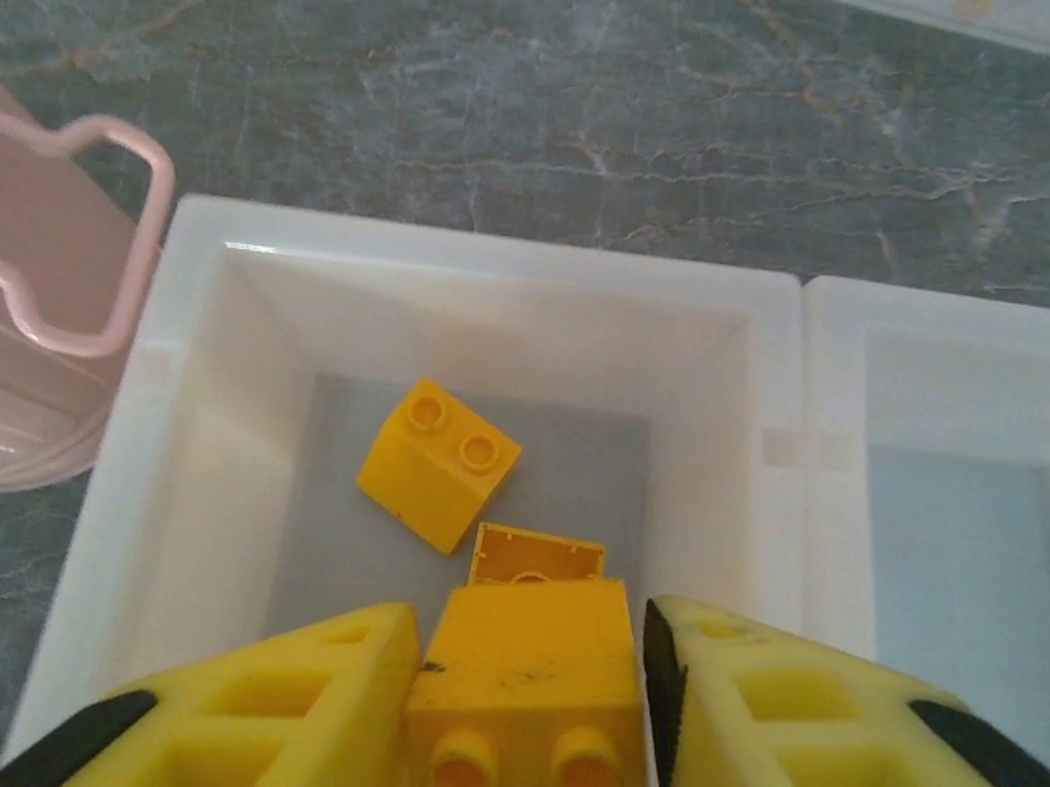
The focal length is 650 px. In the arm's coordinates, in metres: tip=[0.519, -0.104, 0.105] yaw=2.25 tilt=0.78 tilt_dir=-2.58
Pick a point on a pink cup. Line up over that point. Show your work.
Pink cup: pixel (68, 312)
Spot straight below the gripper: (525, 633)
Offset right in the picture ≈ -0.097 m
Offset up in the picture ≈ 0.065 m
Picture right, in the arm's axes = (cos(yaw), sin(yaw)) = (cos(2.25), sin(2.25)) = (-0.628, 0.778)
Picture up, in the arm's axes = (-sin(yaw), cos(yaw)) = (-0.778, -0.628)
Move = offset right × picture right + offset up × picture up = -0.097 × (-0.628, 0.778) + 0.065 × (-0.778, -0.628) = (0.010, -0.116) m
Goal = tip + move = (0.519, -0.104) + (0.010, -0.116) = (0.529, -0.220) m
Length of the move = √(0.010² + (-0.116)²) = 0.116 m
Lined up before moving (within 0.02 m)? 0.116 ≥ 0.02, so no
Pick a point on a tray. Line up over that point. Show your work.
Tray: pixel (191, 353)
Spot straight below the gripper: (525, 633)
Offset right in the picture ≈ -0.059 m
Offset up in the picture ≈ 0.046 m
Picture right, in the arm's axes = (cos(yaw), sin(yaw)) = (cos(2.25), sin(2.25)) = (-0.628, 0.778)
Picture up, in the arm's axes = (-sin(yaw), cos(yaw)) = (-0.778, -0.628)
Move = offset right × picture right + offset up × picture up = -0.059 × (-0.628, 0.778) + 0.046 × (-0.778, -0.628) = (0.001, -0.075) m
Goal = tip + move = (0.519, -0.104) + (0.001, -0.075) = (0.520, -0.179) m
Length of the move = √(0.001² + (-0.075)²) = 0.075 m
Lined up before moving (within 0.02 m)? 0.075 ≥ 0.02, so no
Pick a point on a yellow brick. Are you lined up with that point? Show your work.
Yellow brick: pixel (520, 689)
Spot straight below the gripper: (525, 633)
Offset right in the picture ≈ -0.002 m
Offset up in the picture ≈ -0.006 m
Picture right, in the arm's axes = (cos(yaw), sin(yaw)) = (cos(2.25), sin(2.25)) = (-0.628, 0.778)
Picture up, in the arm's axes = (-sin(yaw), cos(yaw)) = (-0.778, -0.628)
Move = offset right × picture right + offset up × picture up = -0.002 × (-0.628, 0.778) + (-0.006) × (-0.778, -0.628) = (0.006, 0.002) m
Goal = tip + move = (0.519, -0.104) + (0.006, 0.002) = (0.525, -0.102) m
Length of the move = √(0.006² + 0.002²) = 0.006 m
Lined up (within 0.02 m)? 0.006 < 0.02, so yes
